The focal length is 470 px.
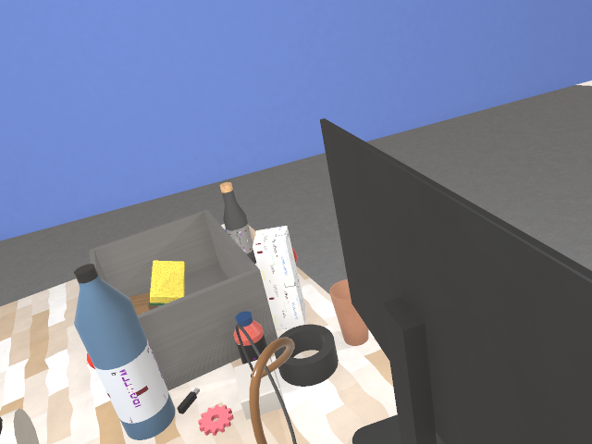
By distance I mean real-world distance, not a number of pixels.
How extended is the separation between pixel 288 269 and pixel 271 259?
1.55 inches

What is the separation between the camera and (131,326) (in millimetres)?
729

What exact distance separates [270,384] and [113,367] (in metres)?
0.25

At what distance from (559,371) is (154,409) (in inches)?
26.23

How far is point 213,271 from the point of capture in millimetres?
1270

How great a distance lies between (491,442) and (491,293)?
6.36 inches

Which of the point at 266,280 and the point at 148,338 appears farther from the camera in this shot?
the point at 266,280

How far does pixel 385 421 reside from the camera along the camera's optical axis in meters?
0.72

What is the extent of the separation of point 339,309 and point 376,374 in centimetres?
12.8

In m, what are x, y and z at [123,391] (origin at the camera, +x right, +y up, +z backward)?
(-0.273, -0.269, -0.744)

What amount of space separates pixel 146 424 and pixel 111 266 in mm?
490

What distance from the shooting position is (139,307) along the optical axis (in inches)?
41.69

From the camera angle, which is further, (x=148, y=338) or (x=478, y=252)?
(x=148, y=338)

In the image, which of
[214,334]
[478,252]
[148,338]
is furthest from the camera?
[214,334]

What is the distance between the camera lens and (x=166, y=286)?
3.336 feet

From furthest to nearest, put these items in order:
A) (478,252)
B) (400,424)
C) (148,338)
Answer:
(148,338) → (400,424) → (478,252)

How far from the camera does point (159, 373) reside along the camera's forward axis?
79.6 centimetres

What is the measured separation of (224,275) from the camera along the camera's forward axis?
4.066 ft

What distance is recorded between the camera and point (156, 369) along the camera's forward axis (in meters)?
0.79

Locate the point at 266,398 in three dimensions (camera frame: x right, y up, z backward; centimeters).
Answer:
(-4.8, -29.1, -77.7)

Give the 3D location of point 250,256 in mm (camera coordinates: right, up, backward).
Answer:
(-122, -92, -1251)

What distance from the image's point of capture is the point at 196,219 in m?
1.21

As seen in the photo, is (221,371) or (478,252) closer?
(478,252)
